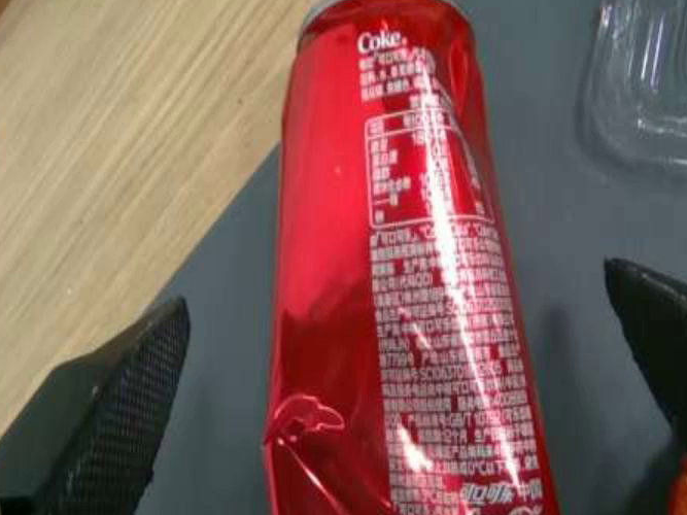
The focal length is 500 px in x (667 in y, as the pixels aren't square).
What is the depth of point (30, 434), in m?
0.08
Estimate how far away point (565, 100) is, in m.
0.16
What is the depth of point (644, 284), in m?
0.11
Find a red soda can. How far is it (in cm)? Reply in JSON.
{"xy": [412, 494], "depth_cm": 11.6}
